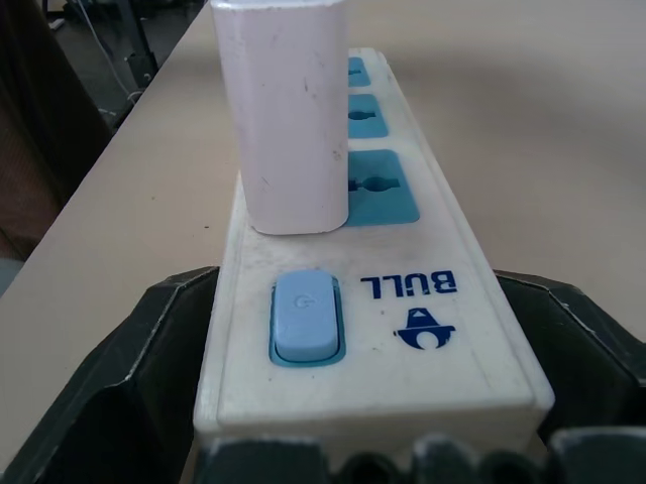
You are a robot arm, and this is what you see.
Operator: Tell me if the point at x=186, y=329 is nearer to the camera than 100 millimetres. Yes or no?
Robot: Yes
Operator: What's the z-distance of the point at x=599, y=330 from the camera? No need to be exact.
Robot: Approximately 64 millimetres
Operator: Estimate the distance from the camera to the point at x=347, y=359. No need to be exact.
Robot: Approximately 65 millimetres
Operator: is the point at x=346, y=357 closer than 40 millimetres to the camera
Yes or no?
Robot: No
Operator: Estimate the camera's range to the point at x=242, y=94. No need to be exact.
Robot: Approximately 69 millimetres
